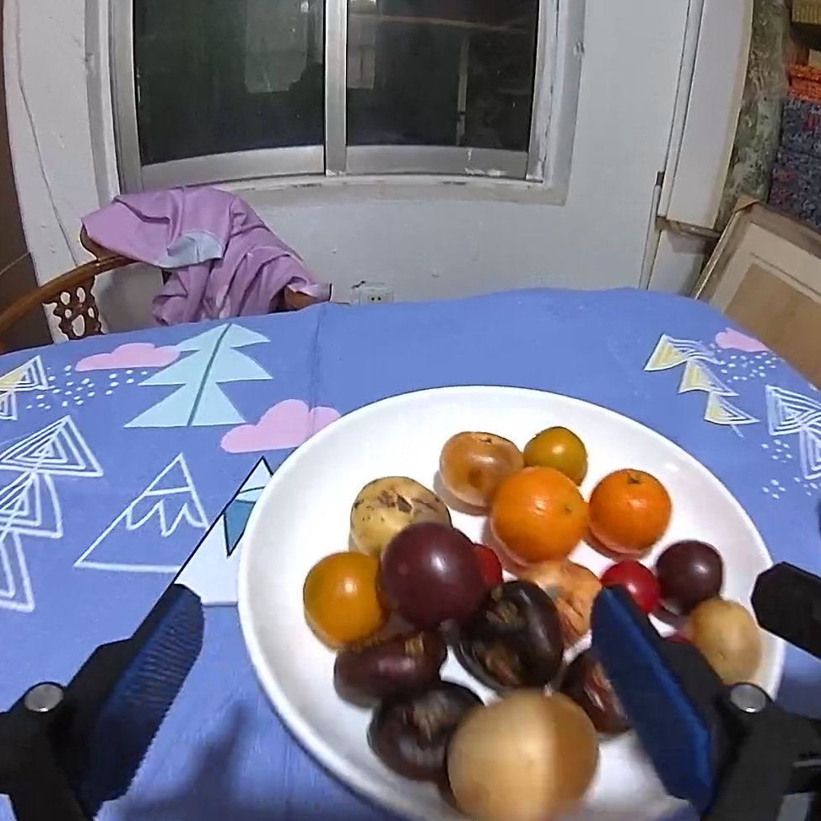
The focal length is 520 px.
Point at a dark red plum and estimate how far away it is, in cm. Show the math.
Pixel: (433, 575)
Edges: (388, 542), (472, 611)
Size in pixels = sqrt((472 - 388)^2 + (611 - 542)^2) = 109 px
True size: about 4.0 cm
Depth = focal length * true size / size in pixels = 520 * 4.0 / 109 = 19.1 cm
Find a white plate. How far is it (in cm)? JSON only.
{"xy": [699, 478], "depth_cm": 26.5}
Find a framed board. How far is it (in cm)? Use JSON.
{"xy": [800, 317], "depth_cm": 94.5}
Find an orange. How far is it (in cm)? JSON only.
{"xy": [538, 511], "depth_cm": 22.0}
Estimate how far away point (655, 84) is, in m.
0.99
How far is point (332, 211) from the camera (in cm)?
116.2
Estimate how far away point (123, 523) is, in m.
0.27
